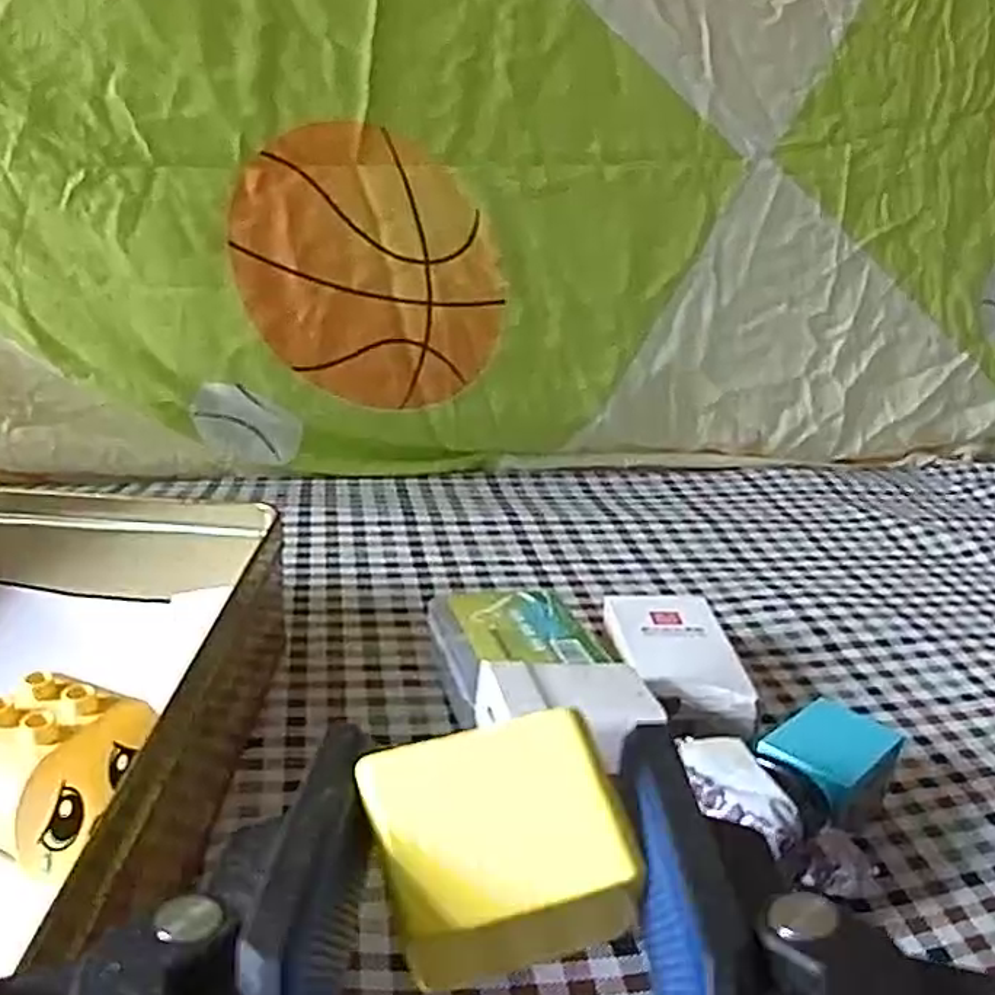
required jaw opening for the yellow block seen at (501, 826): 28 millimetres
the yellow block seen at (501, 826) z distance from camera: 99 millimetres
